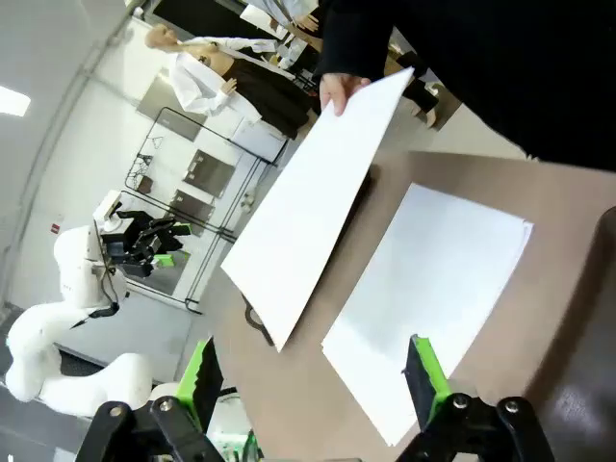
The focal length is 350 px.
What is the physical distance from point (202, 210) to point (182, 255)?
2.154 feet

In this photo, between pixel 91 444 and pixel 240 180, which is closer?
pixel 91 444

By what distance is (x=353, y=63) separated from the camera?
0.448 meters

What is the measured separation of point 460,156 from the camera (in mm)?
458

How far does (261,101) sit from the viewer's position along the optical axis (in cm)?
197.7

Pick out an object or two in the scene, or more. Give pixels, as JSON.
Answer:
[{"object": "held sheet", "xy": [308, 221]}]

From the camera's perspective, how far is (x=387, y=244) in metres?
0.516

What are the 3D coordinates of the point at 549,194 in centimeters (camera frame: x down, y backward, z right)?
(-5.1, -31.5, 26.2)

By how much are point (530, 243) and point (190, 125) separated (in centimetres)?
419.7

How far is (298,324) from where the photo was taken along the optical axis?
2.057 ft

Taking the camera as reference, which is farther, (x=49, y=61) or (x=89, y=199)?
(x=89, y=199)

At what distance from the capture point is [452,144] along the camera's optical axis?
66.57 inches

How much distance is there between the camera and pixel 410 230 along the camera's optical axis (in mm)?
488

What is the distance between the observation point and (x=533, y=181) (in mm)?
339

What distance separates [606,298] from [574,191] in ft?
0.412

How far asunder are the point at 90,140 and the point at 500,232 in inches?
172.61

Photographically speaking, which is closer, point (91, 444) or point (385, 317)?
point (91, 444)

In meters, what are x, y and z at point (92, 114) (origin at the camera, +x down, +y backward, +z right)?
(-1.526, -3.402, -2.597)
